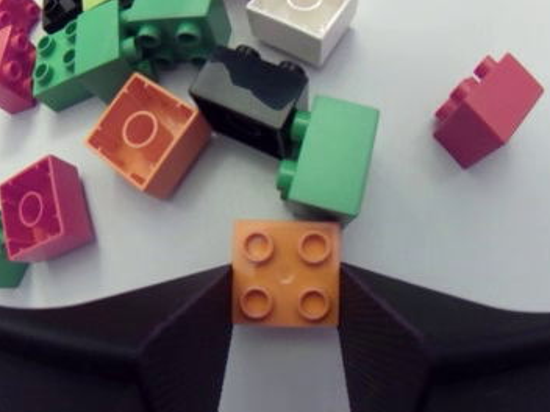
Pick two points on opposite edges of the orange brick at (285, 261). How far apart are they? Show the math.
Real size ≈ 3.1 cm
Edges: (285, 220), (285, 326)
Size in the image = 326 - 220 = 106 px
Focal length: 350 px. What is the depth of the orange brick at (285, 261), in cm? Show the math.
Distance from the camera = focal length * real size / size in the image = 350 * 3.1 / 106 = 10.2 cm
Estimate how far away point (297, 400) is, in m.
0.11
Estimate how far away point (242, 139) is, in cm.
12.5
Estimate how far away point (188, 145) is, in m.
0.11
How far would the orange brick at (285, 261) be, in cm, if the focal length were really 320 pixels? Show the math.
Distance from the camera = focal length * real size / size in the image = 320 * 3.1 / 106 = 9.4 cm
